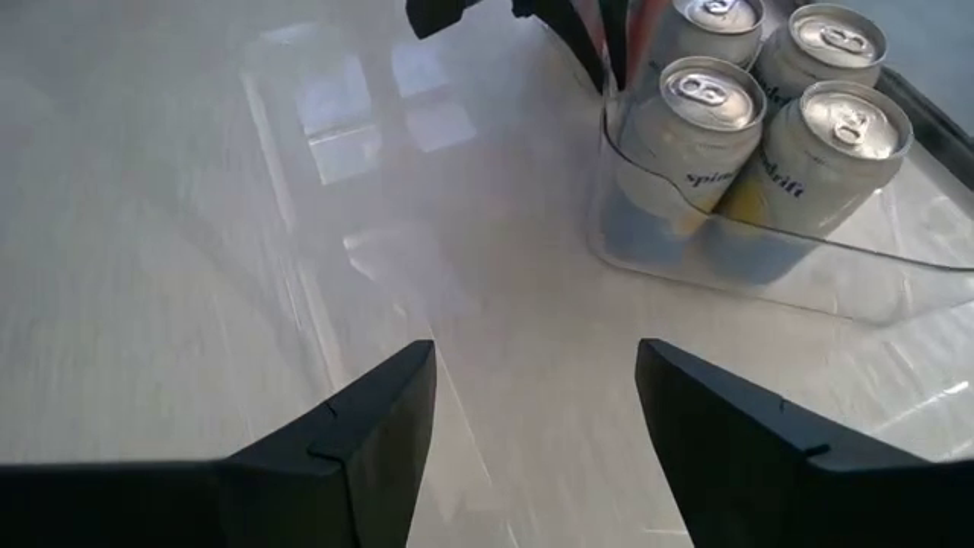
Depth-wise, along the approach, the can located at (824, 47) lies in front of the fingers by 21.4 cm.
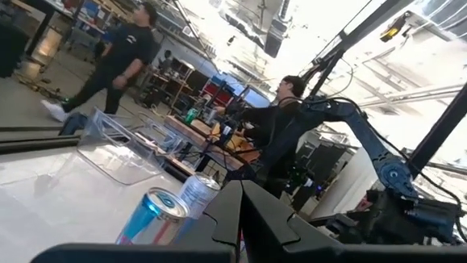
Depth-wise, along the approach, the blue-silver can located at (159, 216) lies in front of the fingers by 12.7 cm.
